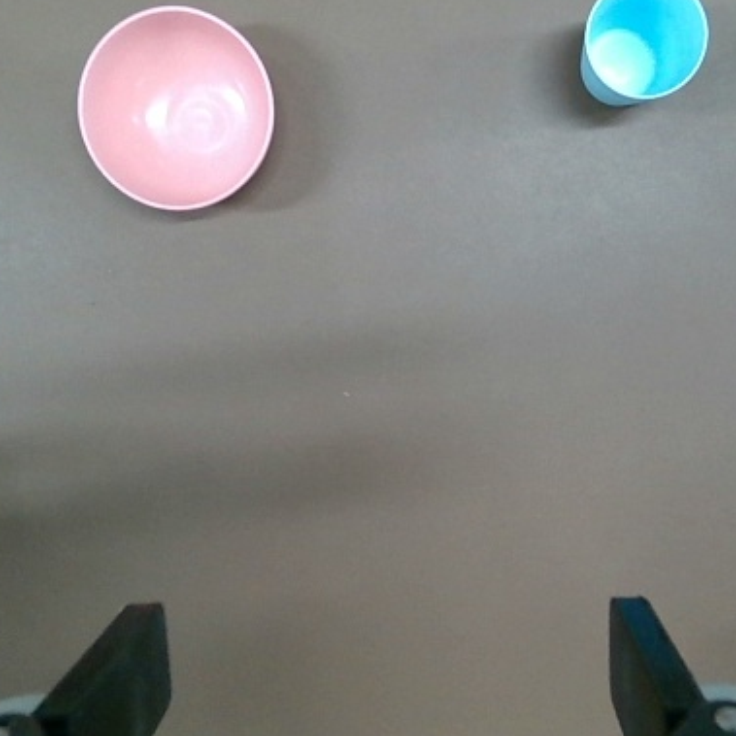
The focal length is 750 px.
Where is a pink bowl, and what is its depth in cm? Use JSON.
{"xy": [175, 94], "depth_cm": 54.1}
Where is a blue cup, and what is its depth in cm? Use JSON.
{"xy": [645, 35], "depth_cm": 52.9}
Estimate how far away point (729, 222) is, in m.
0.556
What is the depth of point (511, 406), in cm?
57.6
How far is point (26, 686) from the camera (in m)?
0.616
